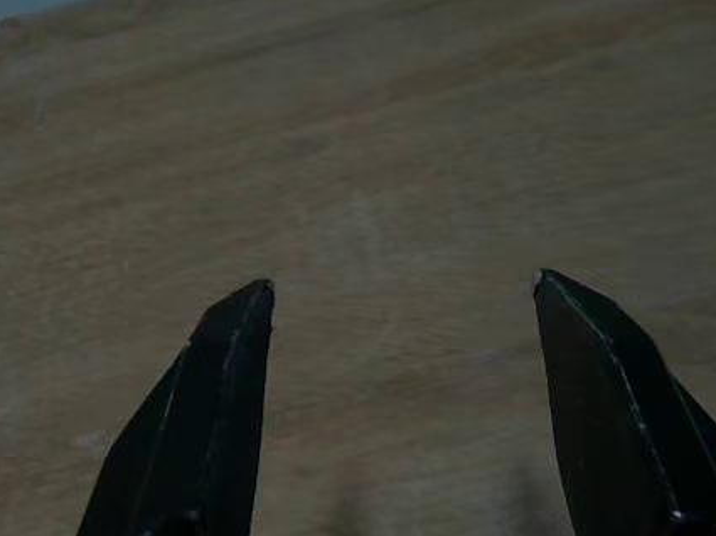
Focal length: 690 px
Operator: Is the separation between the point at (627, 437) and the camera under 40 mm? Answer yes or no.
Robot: no
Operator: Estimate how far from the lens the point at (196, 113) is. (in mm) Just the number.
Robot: 365
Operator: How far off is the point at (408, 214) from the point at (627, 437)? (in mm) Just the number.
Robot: 208
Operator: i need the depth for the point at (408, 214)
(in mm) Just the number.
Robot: 280
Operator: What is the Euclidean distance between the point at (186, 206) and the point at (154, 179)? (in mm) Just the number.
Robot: 32
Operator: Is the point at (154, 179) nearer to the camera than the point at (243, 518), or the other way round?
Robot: point at (243, 518)
